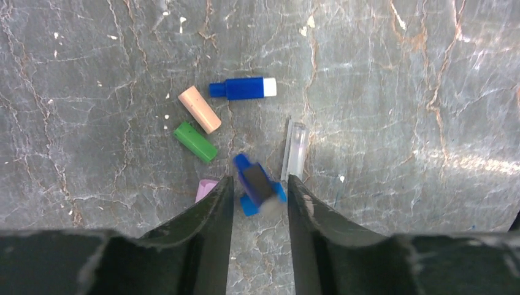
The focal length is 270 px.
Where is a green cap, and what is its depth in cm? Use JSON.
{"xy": [186, 134], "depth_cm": 17.0}
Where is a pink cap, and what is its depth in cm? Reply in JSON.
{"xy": [205, 184], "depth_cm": 17.9}
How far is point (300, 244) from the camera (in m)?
0.10
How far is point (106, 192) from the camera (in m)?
0.19
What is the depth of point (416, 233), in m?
0.22
